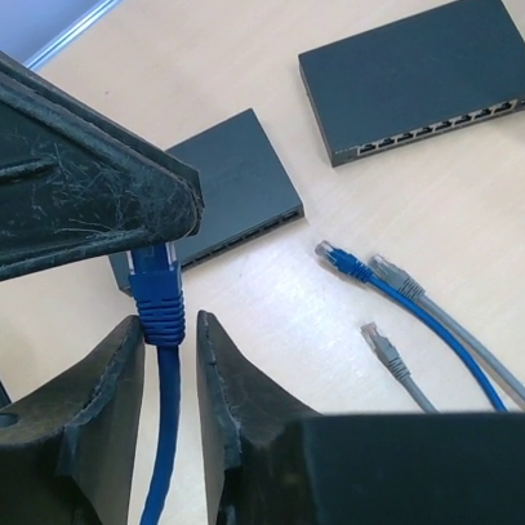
Query: real length of the black rectangular switch box located at [453, 66], in centimeters?
Result: 15.8 cm
